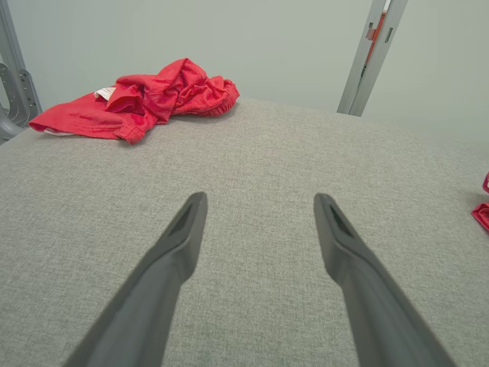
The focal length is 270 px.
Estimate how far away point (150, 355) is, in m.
0.06
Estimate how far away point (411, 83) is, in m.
0.72
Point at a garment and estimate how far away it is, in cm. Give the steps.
Pixel: (171, 87)
Opposite edges: (54, 134), (222, 78)
Size in the image = √((222 − 54)² + (134 − 78)²) = 177 px
Real size ≈ 22.8 cm
Depth = focal length × real size ÷ size in the image = 270 × 22.8 ÷ 177 = 34.8 cm
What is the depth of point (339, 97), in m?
0.77
